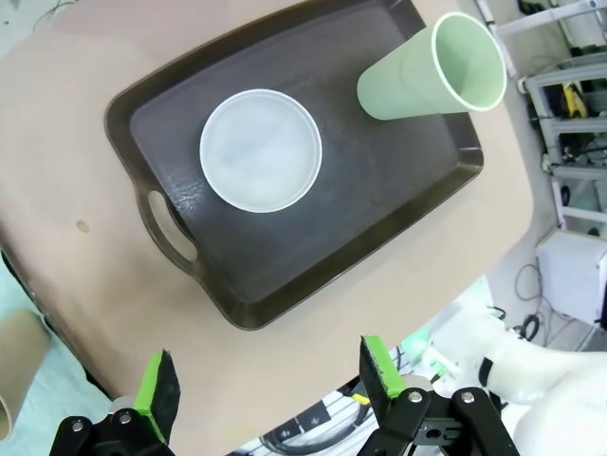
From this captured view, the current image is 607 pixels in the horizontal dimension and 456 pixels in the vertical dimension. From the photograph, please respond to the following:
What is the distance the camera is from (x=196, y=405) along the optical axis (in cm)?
39.2

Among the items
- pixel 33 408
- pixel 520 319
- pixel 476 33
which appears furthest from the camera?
pixel 520 319

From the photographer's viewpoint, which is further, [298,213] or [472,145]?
[472,145]

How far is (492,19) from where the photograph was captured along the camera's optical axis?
4.535 ft

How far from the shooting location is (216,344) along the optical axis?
386 mm

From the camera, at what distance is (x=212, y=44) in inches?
11.88

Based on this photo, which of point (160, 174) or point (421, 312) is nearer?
point (160, 174)

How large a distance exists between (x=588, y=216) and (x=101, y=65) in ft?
7.565

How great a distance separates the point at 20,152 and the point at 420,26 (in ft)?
1.645

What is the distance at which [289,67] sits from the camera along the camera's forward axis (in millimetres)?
349

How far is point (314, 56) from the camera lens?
354 mm

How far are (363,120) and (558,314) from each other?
2531 mm

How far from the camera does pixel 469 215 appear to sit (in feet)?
1.499

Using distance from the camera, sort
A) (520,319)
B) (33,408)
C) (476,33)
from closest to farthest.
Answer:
(476,33)
(33,408)
(520,319)

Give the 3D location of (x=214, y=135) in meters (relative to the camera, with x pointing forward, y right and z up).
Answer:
(0.319, -0.079, 0.096)

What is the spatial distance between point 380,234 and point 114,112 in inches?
12.68

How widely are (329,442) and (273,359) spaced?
37.1 centimetres

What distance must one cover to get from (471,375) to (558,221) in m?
1.891

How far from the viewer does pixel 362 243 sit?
15.67 inches

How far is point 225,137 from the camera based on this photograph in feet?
1.102

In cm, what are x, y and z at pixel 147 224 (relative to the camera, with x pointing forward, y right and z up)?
(30.7, -14.2, 1.0)

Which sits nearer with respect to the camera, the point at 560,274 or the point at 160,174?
the point at 160,174

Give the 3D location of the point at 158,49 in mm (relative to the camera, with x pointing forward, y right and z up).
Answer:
(311, -147, 198)
